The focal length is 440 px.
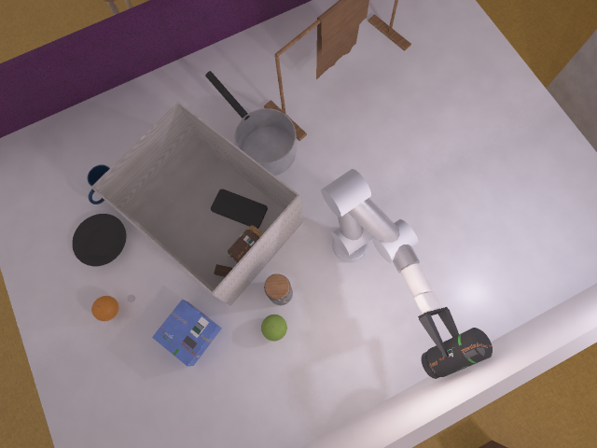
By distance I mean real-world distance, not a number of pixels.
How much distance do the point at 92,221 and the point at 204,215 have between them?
31.7 centimetres

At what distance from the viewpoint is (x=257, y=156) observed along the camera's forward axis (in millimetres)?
1288

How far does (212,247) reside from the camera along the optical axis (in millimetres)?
1213

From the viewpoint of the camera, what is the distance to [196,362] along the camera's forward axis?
1.129m

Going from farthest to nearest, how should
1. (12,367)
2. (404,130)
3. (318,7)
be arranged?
(12,367) > (318,7) > (404,130)

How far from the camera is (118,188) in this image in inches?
44.30

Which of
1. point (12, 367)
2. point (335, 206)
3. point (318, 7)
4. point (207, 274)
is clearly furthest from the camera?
point (12, 367)

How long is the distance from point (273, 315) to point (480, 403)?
0.541 metres

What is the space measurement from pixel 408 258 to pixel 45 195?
1.045 m

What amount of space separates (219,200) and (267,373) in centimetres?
49.0

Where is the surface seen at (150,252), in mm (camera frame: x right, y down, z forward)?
(-412, 79, 1219)

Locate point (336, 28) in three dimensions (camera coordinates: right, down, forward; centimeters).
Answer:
(9.7, -50.2, 112.2)

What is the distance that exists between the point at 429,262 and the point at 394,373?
306 millimetres

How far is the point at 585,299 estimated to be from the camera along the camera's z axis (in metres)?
1.018

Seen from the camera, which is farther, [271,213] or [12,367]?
[12,367]

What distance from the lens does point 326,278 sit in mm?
1179

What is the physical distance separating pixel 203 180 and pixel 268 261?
31.1 centimetres

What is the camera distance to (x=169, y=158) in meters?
1.225

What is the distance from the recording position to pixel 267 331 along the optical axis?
108.9 centimetres

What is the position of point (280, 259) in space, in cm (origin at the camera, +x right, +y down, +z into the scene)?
(-5.0, 9.9, 119.9)

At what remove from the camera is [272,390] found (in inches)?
43.39

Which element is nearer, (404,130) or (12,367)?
(404,130)
